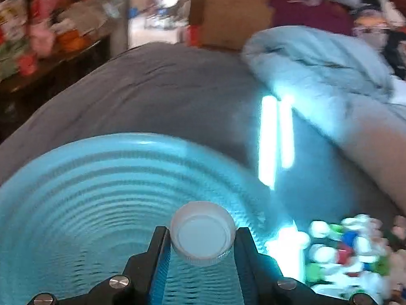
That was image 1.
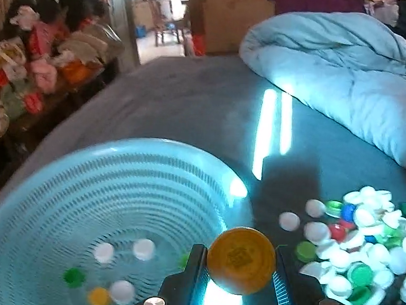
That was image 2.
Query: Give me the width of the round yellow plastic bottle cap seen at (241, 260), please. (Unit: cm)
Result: Approximately 2.9 centimeters
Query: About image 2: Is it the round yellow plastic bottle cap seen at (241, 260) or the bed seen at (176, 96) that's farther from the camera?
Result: The bed
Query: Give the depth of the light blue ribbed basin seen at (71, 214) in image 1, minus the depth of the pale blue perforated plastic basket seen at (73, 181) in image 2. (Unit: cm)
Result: -5.0 centimeters
